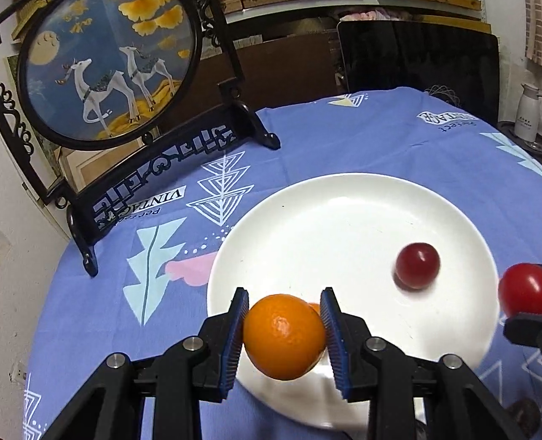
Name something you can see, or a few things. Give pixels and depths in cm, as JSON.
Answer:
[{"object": "wide white round plate", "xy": [338, 216], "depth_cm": 27.7}, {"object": "round orange fruit", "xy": [284, 337], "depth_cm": 8.6}]

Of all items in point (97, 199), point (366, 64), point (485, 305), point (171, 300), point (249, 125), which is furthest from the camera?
point (366, 64)

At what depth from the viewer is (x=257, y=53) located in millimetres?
940

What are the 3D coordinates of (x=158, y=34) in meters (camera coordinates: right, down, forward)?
(-0.177, -0.287, 0.295)

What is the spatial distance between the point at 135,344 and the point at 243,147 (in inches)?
15.11

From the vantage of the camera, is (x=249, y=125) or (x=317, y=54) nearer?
(x=249, y=125)

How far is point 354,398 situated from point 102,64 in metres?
0.446

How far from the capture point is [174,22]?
0.979ft

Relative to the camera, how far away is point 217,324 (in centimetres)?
9.0

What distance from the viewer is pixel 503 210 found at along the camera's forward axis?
223 millimetres

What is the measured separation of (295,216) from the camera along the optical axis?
28.3cm

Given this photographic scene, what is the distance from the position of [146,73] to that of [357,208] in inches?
14.23

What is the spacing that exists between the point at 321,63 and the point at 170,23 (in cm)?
86.3

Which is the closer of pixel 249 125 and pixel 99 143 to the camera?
pixel 99 143

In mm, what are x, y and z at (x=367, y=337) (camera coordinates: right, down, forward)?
(33, 41, 79)

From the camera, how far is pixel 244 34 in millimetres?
932

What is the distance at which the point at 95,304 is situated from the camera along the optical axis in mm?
278

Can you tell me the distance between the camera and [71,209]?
0.320 metres
